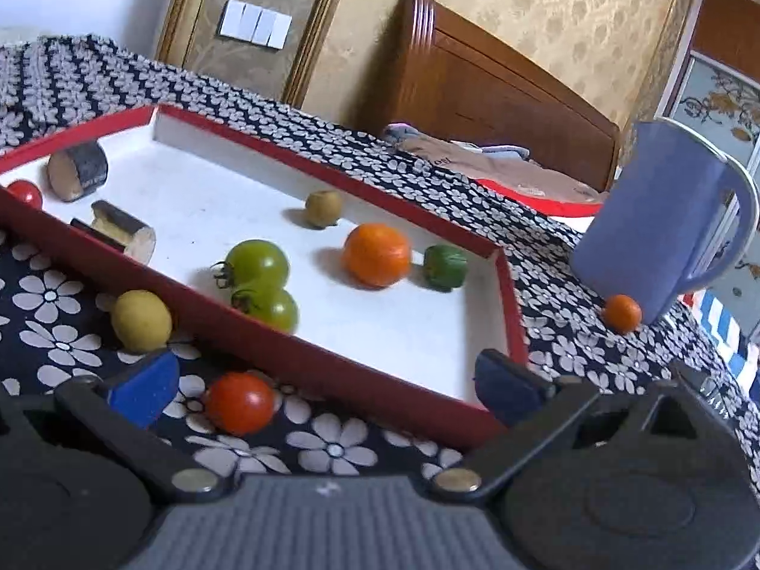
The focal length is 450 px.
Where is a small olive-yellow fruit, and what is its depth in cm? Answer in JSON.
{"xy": [324, 209], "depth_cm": 32.5}
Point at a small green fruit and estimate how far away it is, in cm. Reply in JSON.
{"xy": [446, 266], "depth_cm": 30.9}
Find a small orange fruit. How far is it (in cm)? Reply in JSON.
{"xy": [623, 313], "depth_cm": 38.0}
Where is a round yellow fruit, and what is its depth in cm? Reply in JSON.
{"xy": [140, 320], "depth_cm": 17.6}
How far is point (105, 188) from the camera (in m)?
0.282
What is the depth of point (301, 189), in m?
0.362
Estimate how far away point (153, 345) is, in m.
0.181
